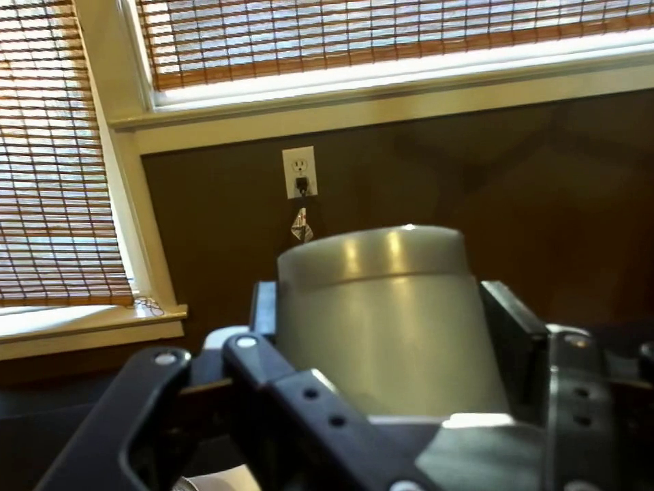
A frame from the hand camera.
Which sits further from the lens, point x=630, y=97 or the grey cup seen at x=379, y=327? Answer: point x=630, y=97
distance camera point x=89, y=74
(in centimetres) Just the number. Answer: 107.0
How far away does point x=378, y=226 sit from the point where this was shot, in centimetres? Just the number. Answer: 121.9
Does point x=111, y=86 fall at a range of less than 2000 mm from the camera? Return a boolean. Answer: true
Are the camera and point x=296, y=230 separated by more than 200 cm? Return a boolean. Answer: false
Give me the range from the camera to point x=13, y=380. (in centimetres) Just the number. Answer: 123.4
